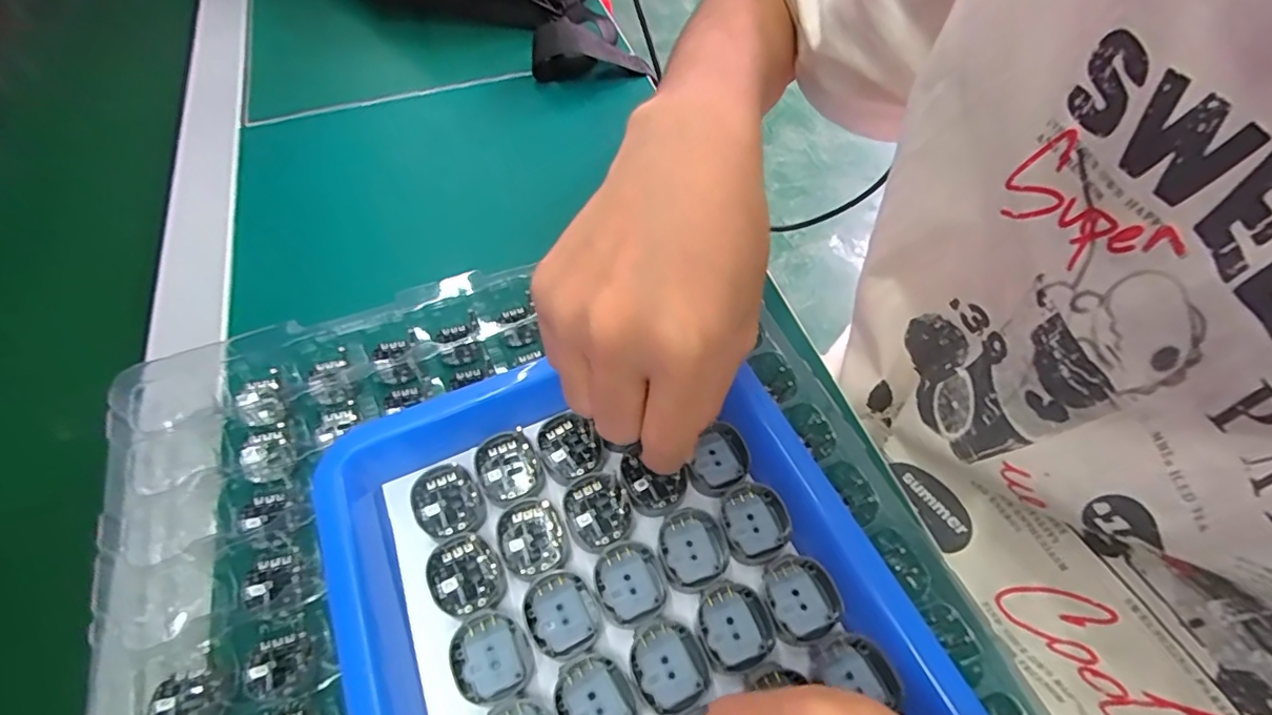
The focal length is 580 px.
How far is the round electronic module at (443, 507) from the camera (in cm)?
23.1
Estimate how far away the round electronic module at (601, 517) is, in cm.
22.9
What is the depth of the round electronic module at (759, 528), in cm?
22.8
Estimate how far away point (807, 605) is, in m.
0.21
